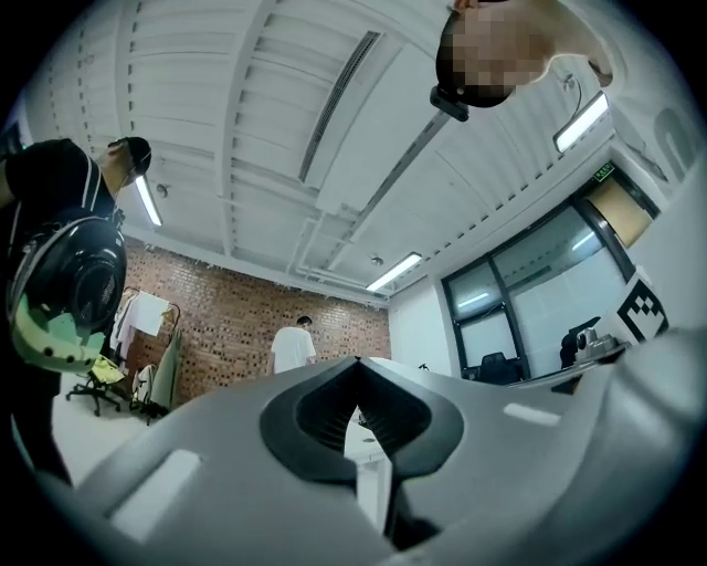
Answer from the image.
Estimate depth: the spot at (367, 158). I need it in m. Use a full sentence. The z-distance from the camera to the spot at (367, 158) is 1.22 meters.
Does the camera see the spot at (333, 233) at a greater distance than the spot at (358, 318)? nope
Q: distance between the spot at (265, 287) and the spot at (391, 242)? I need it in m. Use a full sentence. The distance separating the spot at (265, 287) and the spot at (391, 242) is roughly 2.20 meters.
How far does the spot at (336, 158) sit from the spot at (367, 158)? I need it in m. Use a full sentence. The vector from the spot at (367, 158) to the spot at (336, 158) has a length of 0.26 meters.
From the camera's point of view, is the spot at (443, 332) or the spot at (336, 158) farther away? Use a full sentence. Between the spot at (336, 158) and the spot at (443, 332), the object deeper in the scene is the spot at (443, 332).
